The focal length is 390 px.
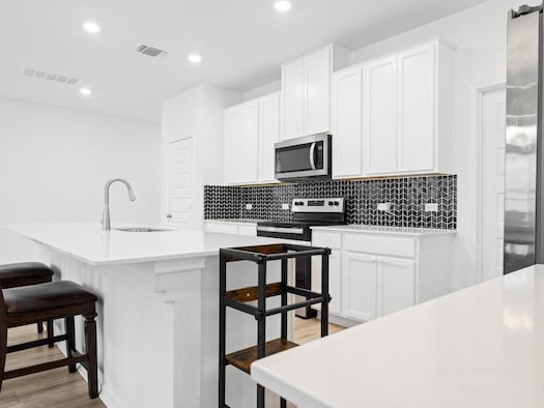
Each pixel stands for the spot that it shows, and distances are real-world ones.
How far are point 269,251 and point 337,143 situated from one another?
2326 mm

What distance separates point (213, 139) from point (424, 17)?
2.90 m

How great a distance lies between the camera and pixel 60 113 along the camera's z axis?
6279 mm

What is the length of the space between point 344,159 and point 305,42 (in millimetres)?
1195

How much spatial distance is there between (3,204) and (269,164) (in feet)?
13.5

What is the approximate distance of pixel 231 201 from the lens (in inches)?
215

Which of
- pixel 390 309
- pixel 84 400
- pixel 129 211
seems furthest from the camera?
pixel 129 211

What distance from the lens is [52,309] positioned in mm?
1941

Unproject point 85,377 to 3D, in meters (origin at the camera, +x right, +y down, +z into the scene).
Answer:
(-1.13, 1.05, 2.36)

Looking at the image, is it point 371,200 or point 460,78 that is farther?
point 371,200

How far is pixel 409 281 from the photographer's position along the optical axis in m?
2.96

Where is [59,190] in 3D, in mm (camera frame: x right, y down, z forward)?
(-3411, -223, 6277)

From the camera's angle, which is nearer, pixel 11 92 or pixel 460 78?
pixel 460 78

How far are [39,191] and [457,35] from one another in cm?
600

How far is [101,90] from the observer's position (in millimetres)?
5351

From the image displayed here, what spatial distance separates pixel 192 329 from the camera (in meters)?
1.53

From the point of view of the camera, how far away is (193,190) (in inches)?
208

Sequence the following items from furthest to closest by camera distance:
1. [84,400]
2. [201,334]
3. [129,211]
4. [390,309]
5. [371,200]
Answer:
[129,211] > [371,200] > [390,309] > [84,400] > [201,334]

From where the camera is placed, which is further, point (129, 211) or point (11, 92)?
point (129, 211)

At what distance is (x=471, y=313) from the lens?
556 millimetres

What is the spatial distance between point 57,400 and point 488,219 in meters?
3.16

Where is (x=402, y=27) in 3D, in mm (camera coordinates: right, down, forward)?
(1152, -1559, 3461)

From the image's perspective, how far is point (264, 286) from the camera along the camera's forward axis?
55.9 inches
